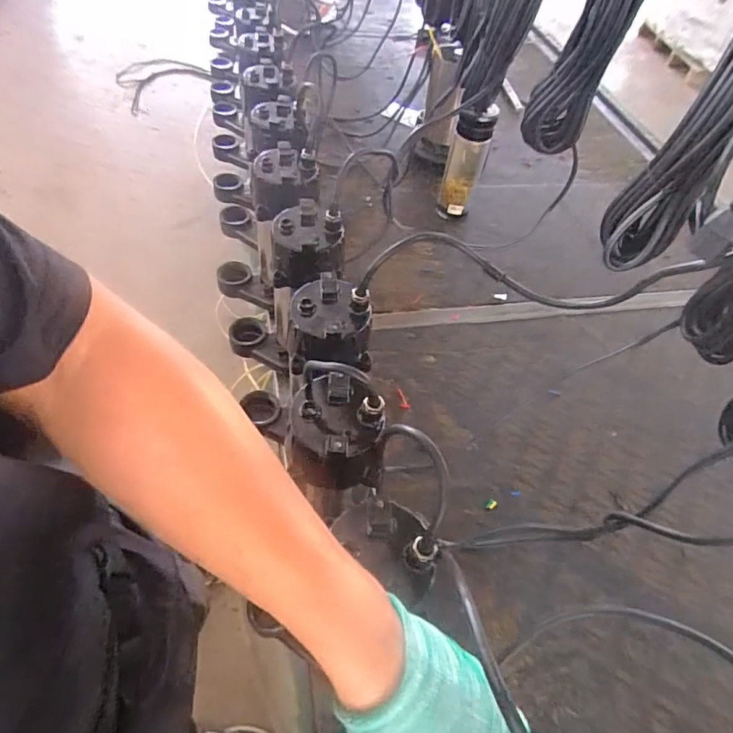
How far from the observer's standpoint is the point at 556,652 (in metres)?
0.549

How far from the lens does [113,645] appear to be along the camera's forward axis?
1.078ft

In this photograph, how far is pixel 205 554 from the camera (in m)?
0.266

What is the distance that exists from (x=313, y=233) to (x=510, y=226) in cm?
56.5

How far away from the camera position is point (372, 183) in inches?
40.17

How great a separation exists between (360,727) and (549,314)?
74.1 centimetres

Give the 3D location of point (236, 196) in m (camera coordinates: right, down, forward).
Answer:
(-0.249, -0.326, 0.923)

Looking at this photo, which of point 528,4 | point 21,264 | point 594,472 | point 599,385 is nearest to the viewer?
point 21,264

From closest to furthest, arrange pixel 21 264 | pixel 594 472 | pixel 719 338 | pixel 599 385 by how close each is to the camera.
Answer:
pixel 21 264, pixel 719 338, pixel 594 472, pixel 599 385

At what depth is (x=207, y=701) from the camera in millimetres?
1085

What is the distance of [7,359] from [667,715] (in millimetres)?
693

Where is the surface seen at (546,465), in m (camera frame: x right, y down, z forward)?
(0.255, 0.140, 0.685)

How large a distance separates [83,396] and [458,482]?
49.6 cm

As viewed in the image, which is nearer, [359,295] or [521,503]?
[359,295]

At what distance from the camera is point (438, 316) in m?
0.827

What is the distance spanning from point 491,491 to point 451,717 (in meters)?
0.412

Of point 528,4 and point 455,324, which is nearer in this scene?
point 528,4

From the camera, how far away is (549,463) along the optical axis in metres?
0.686

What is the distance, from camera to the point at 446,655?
0.285m

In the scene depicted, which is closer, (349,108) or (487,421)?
(487,421)

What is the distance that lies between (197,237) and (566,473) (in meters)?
1.806

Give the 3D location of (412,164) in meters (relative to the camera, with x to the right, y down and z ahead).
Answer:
(0.103, -0.450, 1.075)

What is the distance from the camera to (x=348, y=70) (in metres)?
1.349
